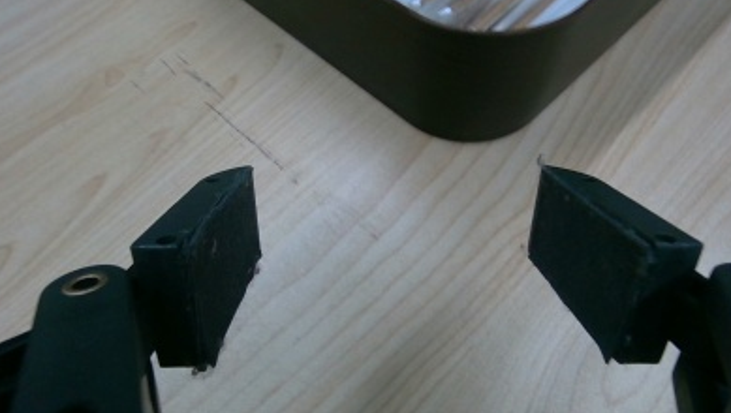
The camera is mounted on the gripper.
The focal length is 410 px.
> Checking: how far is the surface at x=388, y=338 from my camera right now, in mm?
~156 mm
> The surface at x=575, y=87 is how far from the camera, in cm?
~20 cm
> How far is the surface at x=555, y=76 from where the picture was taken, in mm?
~171 mm
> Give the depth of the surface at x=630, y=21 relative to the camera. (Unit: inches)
~8 in
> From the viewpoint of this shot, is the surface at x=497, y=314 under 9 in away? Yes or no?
yes
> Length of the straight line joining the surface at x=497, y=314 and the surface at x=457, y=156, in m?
~0.07 m
